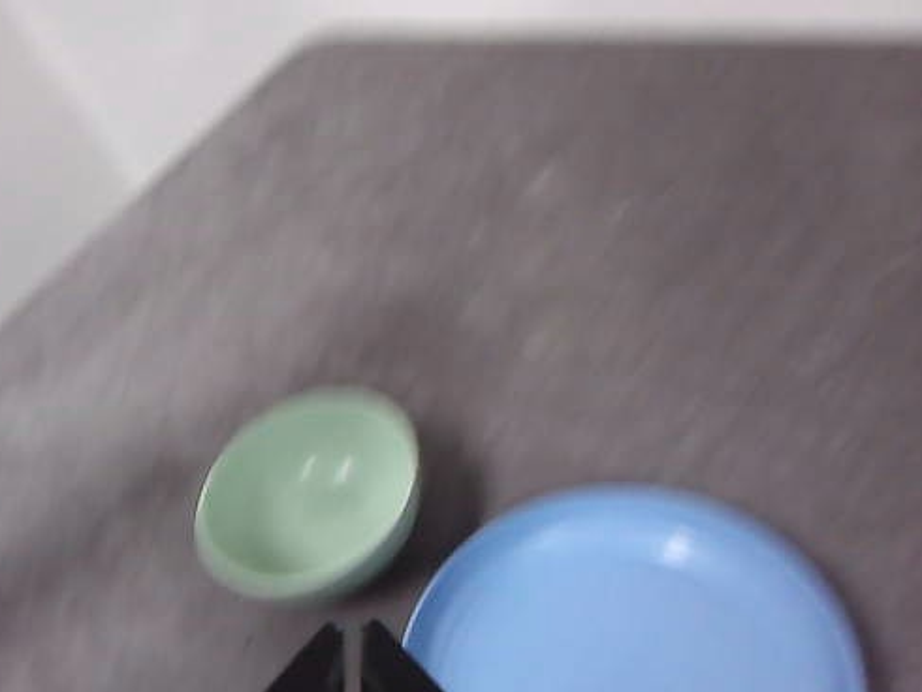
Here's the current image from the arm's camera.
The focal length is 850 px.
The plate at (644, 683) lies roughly thirty-one centimetres from the fingertips.
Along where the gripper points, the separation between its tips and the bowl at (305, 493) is thirty-nine centimetres.
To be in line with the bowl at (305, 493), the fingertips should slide three centimetres left.
